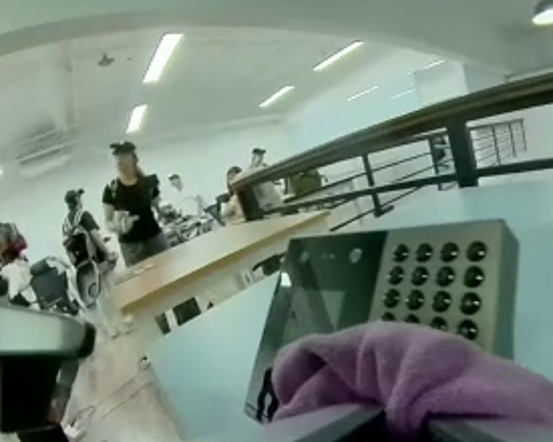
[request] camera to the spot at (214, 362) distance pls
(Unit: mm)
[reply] 347 millimetres
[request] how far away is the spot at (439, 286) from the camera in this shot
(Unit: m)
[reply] 0.124 metres
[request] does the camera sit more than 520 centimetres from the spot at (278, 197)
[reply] nope
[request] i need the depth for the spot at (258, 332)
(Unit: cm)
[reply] 37.4 centimetres
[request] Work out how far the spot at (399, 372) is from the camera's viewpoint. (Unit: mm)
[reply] 90 millimetres
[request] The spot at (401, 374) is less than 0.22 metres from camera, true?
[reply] yep
